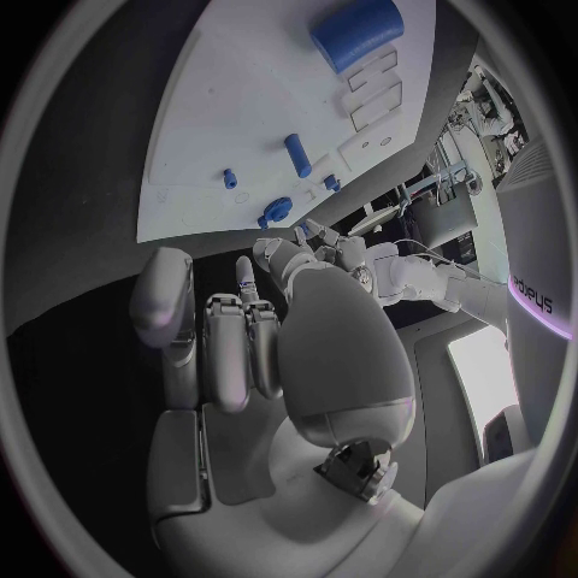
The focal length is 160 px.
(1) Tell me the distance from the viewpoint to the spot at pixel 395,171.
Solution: 385 millimetres.
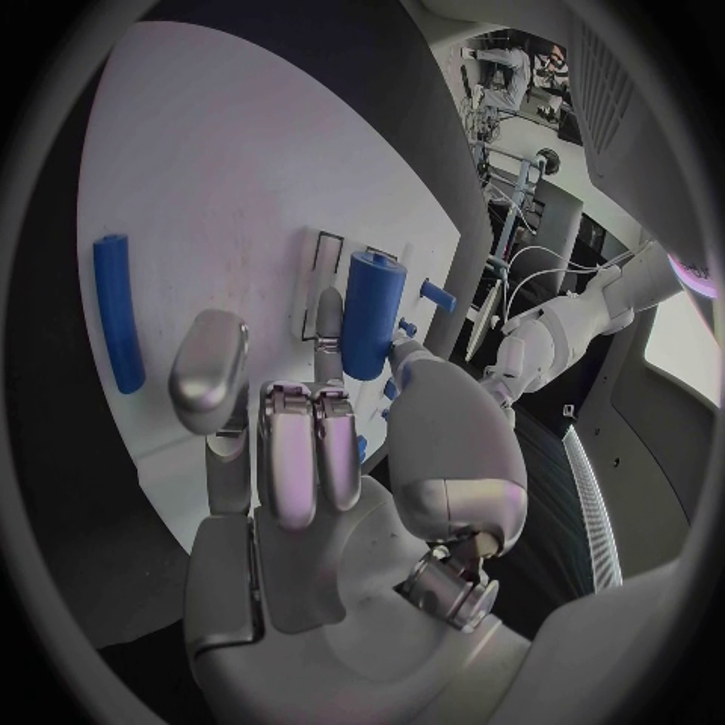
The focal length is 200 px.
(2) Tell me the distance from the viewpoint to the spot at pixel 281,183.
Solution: 84 millimetres.
